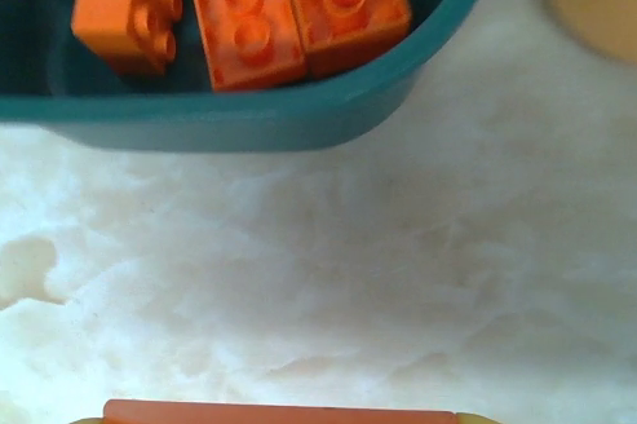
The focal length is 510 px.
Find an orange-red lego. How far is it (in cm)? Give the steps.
Location: (253, 49)
Endpoints: (199, 19), (290, 0)
Apparent size = sqrt((290 - 199)**2 + (19 - 0)**2) = 93 px
Actual size ~ 3.1 cm
Distance = focal length * actual size / apparent size = 510 * 3.1 / 93 = 17.0 cm
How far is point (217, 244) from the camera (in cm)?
17.8
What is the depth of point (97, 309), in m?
0.184
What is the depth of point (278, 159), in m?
0.177
